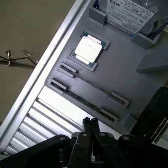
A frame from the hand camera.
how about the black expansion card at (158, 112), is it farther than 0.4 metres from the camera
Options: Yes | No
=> No
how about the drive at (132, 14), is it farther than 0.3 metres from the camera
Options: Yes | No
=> No
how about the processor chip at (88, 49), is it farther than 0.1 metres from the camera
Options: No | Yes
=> Yes
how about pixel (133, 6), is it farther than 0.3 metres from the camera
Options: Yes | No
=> No
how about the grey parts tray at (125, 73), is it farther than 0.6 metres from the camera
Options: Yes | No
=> No
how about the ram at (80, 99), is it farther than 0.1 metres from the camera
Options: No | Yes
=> Yes
